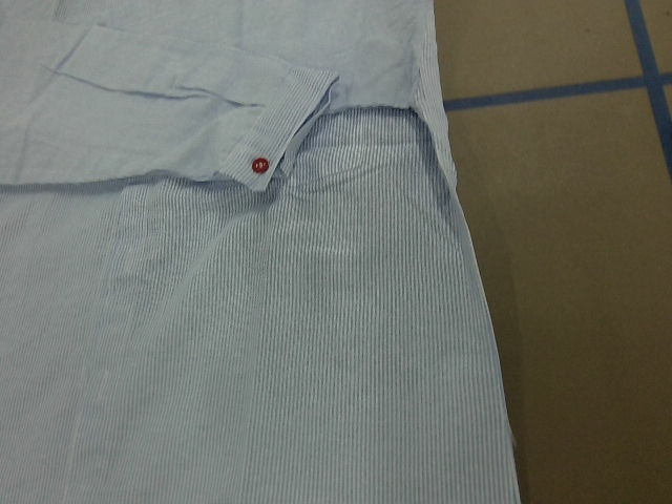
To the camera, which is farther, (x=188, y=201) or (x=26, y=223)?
(x=26, y=223)

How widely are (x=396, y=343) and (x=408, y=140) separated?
0.15 meters

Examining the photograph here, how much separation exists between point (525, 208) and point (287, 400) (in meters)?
0.20

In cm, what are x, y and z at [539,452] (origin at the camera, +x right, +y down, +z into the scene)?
(11.1, 11.1, 26.7)

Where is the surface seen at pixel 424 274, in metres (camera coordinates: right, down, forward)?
(0.057, 0.016, 0.316)

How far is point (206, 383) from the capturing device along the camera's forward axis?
1.055 ft

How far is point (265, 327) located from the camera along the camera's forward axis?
32.5cm

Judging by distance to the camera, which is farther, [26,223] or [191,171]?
[26,223]

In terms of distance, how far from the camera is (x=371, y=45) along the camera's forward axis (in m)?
0.39

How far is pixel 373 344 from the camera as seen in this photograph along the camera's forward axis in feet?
1.00

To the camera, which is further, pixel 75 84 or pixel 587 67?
pixel 75 84

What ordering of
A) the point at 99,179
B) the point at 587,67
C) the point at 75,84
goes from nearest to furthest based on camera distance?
the point at 587,67 < the point at 99,179 < the point at 75,84

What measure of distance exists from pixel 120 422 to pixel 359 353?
168mm

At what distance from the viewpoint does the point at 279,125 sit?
37.8 cm

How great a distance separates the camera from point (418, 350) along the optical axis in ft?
0.98

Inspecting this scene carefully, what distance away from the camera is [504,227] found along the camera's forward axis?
0.32 m

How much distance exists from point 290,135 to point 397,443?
0.751ft

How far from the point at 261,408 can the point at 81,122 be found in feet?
1.01

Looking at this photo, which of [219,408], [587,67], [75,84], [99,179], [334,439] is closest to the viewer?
[334,439]

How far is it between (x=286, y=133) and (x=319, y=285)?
0.12 meters

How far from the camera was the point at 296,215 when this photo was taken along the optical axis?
0.35 metres

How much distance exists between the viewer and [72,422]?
33.2 centimetres

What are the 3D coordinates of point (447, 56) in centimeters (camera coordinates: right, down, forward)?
(8.5, -15.0, 37.5)
